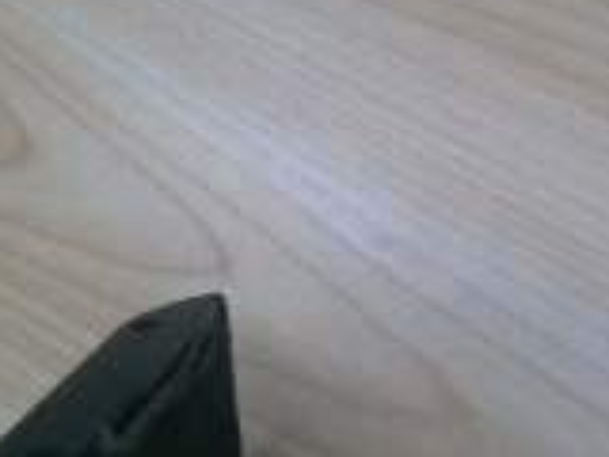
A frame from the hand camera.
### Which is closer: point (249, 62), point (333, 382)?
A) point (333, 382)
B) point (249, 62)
A)

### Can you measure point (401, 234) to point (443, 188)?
1.0 centimetres

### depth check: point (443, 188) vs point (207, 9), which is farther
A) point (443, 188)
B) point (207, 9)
B)

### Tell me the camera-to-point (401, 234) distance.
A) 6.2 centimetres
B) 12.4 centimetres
B)

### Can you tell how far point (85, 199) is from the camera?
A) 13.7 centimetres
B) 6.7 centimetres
A)

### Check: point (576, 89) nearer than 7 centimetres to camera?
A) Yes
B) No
B)

